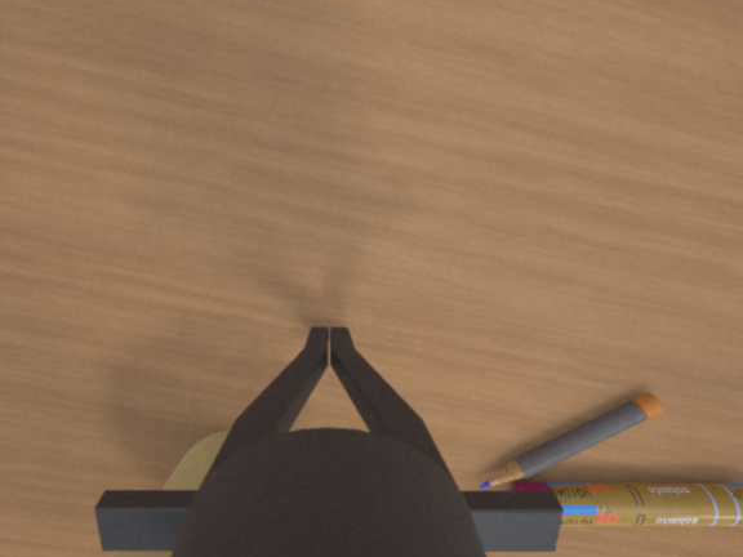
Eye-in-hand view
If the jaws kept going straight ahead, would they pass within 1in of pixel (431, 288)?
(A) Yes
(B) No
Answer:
(B)
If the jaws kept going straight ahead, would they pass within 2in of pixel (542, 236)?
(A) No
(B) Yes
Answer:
(A)
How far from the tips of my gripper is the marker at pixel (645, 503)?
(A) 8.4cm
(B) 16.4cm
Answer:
(B)
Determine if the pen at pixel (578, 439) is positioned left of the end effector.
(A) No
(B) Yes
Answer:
(A)
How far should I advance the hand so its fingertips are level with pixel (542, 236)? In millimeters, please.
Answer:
10mm
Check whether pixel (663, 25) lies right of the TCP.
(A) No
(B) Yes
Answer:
(B)
